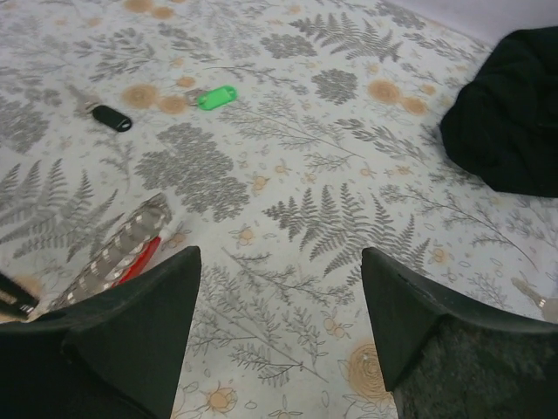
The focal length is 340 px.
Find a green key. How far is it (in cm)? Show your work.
Position in the image: (216, 96)
Opposite edges: (197, 105), (236, 90)
Apparent size = √((236 - 197)² + (105 - 90)²) = 42 px
Real size ≈ 4.9 cm
Depth = focal length · real size / apparent size = 340 · 4.9 / 42 = 39.7 cm
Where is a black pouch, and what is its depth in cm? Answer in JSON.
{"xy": [510, 113], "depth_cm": 34.2}
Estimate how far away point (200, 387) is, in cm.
24.9
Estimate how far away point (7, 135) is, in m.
0.345
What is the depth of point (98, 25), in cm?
43.9
